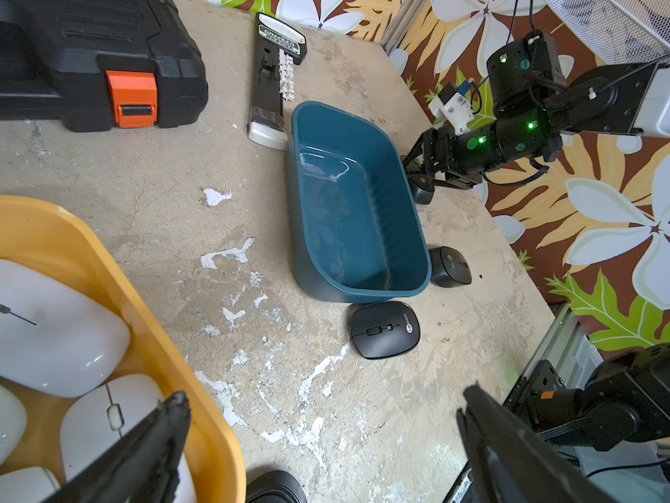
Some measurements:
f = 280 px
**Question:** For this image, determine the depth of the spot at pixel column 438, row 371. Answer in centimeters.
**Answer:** Its depth is about 36.8 centimeters.

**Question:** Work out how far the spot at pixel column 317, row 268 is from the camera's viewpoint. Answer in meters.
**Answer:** That's 0.257 meters.

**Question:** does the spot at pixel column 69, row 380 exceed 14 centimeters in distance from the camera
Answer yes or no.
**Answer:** Yes

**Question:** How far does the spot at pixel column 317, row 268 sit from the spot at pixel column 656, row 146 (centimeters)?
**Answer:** They're about 61.1 centimeters apart.

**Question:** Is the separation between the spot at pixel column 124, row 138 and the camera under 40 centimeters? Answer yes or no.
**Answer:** Yes

